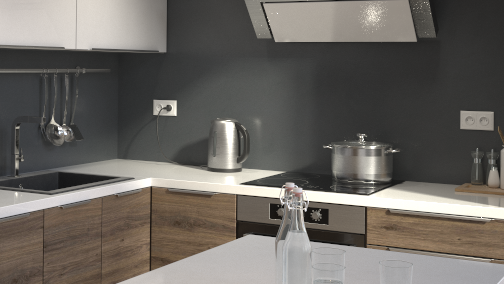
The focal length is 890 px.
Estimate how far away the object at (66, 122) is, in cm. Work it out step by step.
Edge pixels: (57, 71), (57, 146)
Actual size ≈ 38.3 cm
Size in the image = 146 - 71 = 75 px
Depth = focal length · actual size / size in the image = 890 · 38.3 / 75 = 454.5 cm
